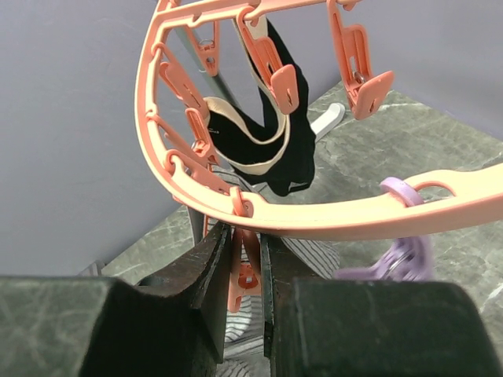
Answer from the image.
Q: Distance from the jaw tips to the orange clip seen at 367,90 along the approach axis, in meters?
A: 0.058m
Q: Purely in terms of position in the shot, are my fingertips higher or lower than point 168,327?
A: higher
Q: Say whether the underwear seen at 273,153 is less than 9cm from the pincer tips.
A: nope
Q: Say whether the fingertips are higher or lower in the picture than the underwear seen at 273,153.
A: lower
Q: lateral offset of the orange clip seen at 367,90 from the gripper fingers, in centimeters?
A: 6.1cm to the right
